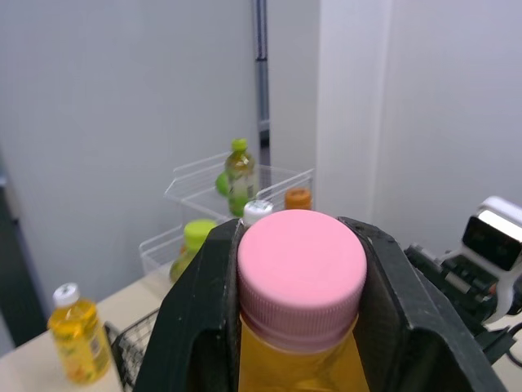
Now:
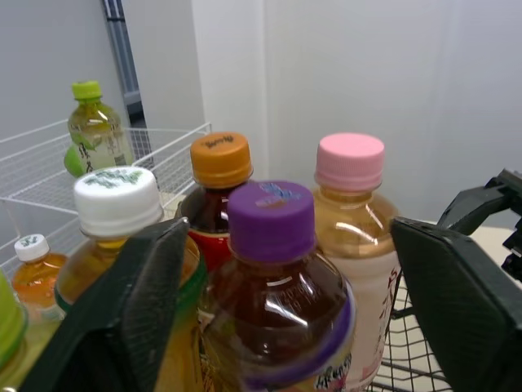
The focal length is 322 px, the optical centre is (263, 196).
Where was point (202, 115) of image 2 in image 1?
[317, 155]
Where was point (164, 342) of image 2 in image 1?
on the gripper
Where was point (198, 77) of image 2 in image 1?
[318, 125]
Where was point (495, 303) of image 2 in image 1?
on the gripper
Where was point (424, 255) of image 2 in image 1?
on the gripper
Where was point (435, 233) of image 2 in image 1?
on the gripper
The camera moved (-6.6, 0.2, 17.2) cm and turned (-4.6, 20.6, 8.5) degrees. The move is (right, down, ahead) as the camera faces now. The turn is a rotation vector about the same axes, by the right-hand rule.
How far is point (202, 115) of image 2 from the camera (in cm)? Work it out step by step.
In image 1: (317, 155)
Lens distortion: small
Corrected for the turn = (317, 155) rotated by (4.6, -20.6, -8.5) degrees = (191, 129)
Disparity in y = 129 - 115 = 14 px
Pixels from centre = 129 - 196 = -67 px
Depth = (focal length * move down - pixels from centre * move ahead) / disparity = (322 * 0.2 - (-67) * 17.2) / 14 = (64.4 - (-1152.4)) / 14 = 1216.8 / 14 = 86.9 cm
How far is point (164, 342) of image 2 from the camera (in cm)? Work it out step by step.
In image 1: it moves with the camera, so can't triangulate
Depth ≈ 7.3 cm
